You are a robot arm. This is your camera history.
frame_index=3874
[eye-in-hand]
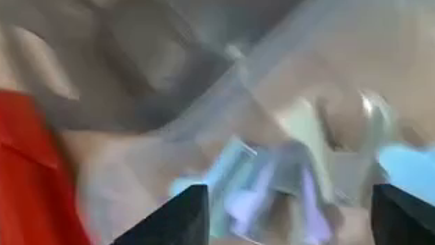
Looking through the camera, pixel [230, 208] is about 22.4 cm away.
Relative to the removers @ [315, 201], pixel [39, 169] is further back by 8.1 cm.
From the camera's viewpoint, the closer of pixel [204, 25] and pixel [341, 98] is pixel [341, 98].
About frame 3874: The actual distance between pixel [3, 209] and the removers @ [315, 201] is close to 17.1 cm.
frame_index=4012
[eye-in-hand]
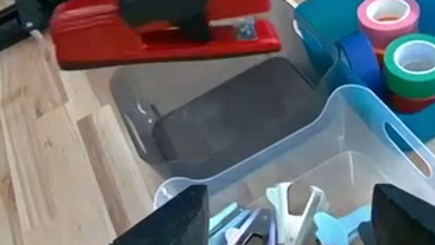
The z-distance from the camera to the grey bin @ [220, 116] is 49.3 cm.
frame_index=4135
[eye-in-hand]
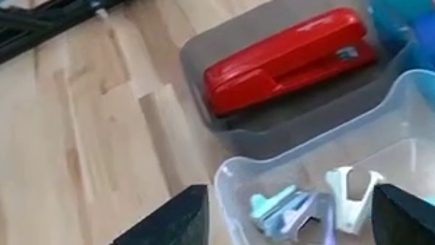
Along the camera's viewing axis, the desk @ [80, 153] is 54.1 cm out.
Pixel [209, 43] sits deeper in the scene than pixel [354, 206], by 10.4 cm.
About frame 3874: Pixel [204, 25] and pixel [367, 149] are 13.7 cm apart.
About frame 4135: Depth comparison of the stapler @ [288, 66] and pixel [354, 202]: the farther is the stapler @ [288, 66].
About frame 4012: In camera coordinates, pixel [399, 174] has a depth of 38.9 cm.
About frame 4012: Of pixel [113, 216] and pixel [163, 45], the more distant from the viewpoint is pixel [113, 216].
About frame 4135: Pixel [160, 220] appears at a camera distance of 8.5 cm.
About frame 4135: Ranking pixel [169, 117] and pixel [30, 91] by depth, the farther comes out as pixel [30, 91].
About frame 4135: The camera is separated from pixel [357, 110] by 43.6 cm.
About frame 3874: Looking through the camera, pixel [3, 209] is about 25.6 cm away.
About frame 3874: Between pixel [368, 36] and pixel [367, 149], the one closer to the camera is pixel [367, 149].
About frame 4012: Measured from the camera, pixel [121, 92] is 46.7 cm away.
